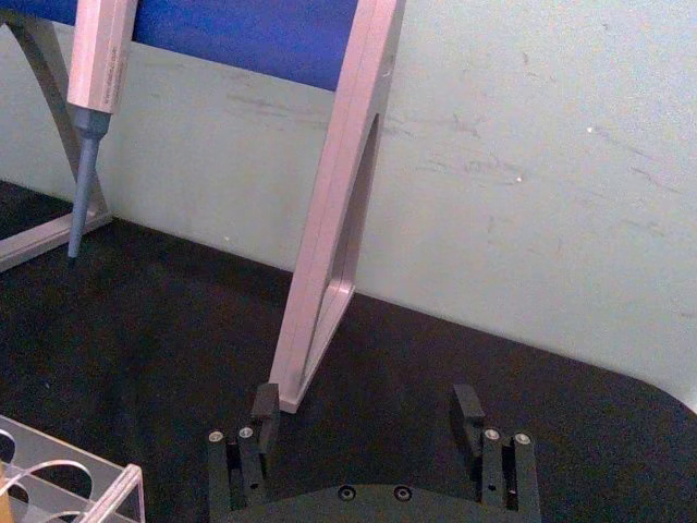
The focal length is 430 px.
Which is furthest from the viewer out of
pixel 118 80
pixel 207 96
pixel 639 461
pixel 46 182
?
pixel 46 182

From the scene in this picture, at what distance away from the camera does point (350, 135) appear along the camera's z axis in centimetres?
24.5

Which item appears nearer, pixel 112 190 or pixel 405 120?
pixel 405 120

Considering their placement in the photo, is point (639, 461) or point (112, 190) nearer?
point (639, 461)

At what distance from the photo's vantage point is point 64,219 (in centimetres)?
42.6

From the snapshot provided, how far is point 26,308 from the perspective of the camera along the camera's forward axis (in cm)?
33.3

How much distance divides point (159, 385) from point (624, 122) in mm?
396

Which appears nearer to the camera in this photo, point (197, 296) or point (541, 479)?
point (541, 479)

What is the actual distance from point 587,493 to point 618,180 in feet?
0.779

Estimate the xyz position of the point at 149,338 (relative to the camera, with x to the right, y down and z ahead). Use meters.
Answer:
(-0.152, 0.060, 0.332)

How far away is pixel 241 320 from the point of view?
0.368 metres

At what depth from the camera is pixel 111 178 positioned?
0.463 meters

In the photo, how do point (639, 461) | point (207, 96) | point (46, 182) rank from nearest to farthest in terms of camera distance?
point (639, 461) < point (207, 96) < point (46, 182)

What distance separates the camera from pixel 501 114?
34.5 centimetres

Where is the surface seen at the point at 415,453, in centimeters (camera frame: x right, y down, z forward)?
(4.7, 12.9, 28.7)

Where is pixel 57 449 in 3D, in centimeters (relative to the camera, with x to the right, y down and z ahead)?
(-11.0, 7.2, 16.2)

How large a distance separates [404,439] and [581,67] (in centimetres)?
30.2

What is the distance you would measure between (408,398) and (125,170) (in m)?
0.370

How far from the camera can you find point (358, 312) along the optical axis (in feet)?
1.349

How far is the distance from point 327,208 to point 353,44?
0.092 meters

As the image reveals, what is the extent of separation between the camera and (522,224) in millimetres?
379

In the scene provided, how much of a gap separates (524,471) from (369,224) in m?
0.305

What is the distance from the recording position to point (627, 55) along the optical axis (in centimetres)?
30.9
